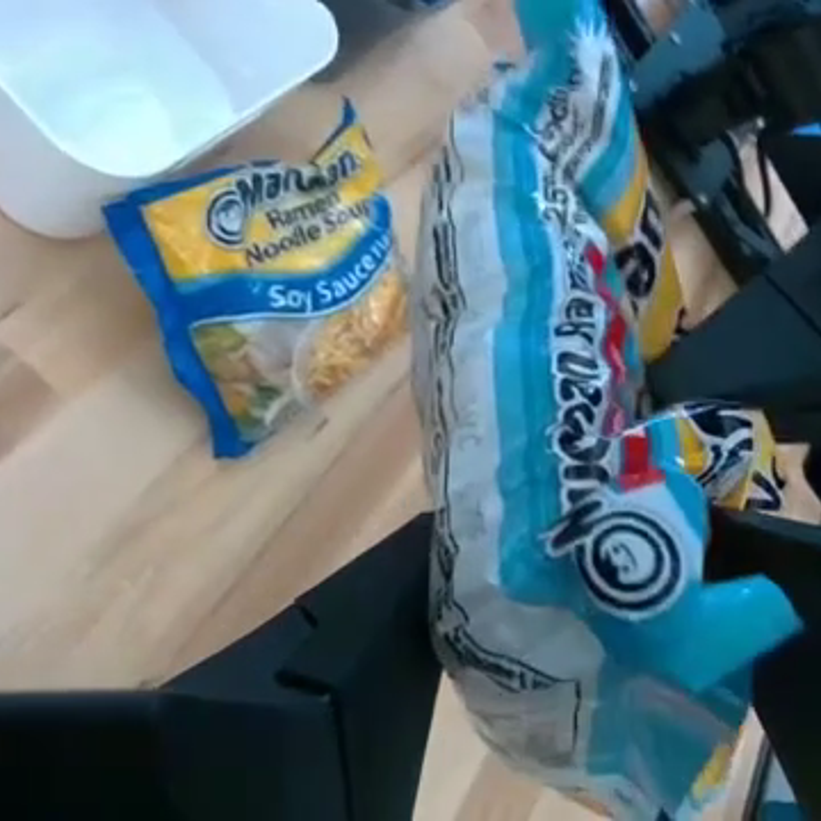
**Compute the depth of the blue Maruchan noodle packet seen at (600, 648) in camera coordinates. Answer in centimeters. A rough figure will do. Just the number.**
8

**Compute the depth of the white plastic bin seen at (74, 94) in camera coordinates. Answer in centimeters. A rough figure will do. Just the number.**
31

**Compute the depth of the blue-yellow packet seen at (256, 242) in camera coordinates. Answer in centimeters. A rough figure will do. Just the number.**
30

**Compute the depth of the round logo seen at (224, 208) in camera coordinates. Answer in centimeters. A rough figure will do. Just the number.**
28

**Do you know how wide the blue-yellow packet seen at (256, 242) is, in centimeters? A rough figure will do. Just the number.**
11

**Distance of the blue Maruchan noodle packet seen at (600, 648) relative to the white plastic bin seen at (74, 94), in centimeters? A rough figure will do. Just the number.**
34

